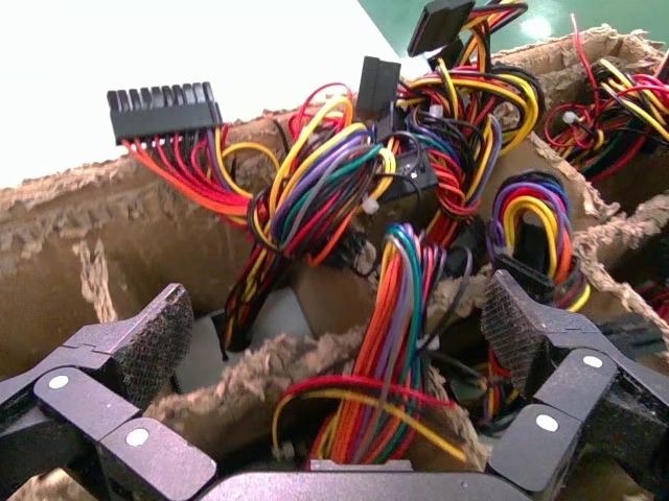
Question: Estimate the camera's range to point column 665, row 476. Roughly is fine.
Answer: Estimated at 9 cm.

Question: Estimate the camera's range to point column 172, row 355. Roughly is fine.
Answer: Estimated at 13 cm.

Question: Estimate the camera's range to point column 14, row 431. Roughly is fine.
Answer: Estimated at 8 cm.

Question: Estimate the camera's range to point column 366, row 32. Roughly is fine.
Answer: Estimated at 67 cm.

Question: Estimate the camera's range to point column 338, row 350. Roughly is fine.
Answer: Estimated at 17 cm.

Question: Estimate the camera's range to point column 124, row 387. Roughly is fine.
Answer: Estimated at 10 cm.

